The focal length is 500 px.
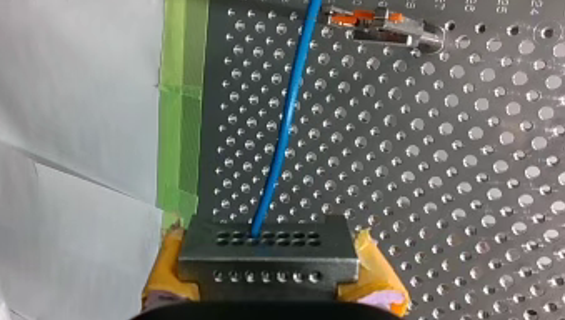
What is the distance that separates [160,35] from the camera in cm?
47.3

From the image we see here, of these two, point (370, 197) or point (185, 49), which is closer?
point (370, 197)

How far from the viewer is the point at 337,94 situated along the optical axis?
1.319ft

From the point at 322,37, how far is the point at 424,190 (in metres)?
0.142

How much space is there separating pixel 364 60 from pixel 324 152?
0.259 feet

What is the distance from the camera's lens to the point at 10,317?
708 millimetres

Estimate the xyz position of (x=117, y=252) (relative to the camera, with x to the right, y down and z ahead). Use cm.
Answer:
(-18.5, 10.4, 55.3)

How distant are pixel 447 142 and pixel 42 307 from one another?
568mm

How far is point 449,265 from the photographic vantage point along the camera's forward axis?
1.259 ft

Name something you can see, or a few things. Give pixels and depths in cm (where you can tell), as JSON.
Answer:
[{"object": "orange-tipped clip", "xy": [379, 24], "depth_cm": 21.8}, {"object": "connector", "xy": [257, 227]}, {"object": "blue cable", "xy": [284, 120]}, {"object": "white sheet", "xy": [62, 114], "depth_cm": 56.0}]

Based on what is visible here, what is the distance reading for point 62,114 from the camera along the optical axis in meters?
0.560

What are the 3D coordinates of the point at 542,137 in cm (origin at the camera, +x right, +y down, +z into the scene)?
(17.2, -1.5, 34.3)

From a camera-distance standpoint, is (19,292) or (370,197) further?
(19,292)

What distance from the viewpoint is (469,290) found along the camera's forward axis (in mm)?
378

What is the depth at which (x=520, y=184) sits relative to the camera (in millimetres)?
352

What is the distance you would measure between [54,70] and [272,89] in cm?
28.0

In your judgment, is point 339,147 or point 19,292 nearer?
point 339,147

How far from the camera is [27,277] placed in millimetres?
660
